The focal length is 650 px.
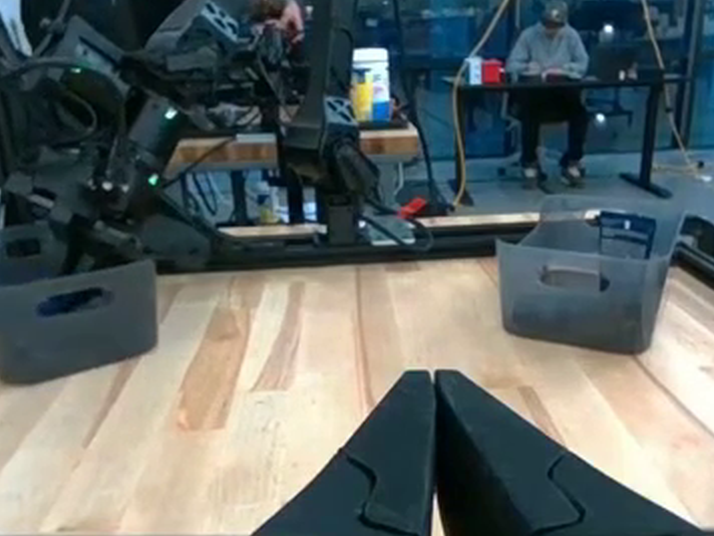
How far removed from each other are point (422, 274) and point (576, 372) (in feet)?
0.847

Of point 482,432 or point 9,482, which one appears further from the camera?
point 9,482

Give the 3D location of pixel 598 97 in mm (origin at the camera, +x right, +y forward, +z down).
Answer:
(1763, 4738, -1237)

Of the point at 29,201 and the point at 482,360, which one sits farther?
the point at 29,201

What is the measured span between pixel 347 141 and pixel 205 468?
0.416 m

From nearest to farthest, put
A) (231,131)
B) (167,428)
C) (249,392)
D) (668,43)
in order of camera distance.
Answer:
(167,428)
(249,392)
(231,131)
(668,43)

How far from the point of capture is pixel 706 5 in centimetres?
454.2

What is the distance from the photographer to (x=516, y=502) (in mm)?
64

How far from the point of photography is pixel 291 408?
1.512 feet

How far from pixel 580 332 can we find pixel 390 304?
0.620 ft

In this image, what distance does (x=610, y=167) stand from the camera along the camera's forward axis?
4923mm

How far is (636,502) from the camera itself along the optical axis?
0.062 metres

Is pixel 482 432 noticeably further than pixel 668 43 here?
No

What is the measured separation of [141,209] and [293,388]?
22.4 centimetres

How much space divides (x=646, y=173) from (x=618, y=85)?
793 mm

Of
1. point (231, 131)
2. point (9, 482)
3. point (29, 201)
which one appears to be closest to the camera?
point (9, 482)

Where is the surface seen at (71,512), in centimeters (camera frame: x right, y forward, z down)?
(-16.1, 36.6, 13.8)

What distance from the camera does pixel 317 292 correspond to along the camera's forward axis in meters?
0.679

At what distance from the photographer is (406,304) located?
637mm

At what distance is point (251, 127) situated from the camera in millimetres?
1947

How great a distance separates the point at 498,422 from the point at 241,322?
0.546m

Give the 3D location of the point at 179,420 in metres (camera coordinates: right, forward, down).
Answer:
(-0.123, 0.454, 0.106)

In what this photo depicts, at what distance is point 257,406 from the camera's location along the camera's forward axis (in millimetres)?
466
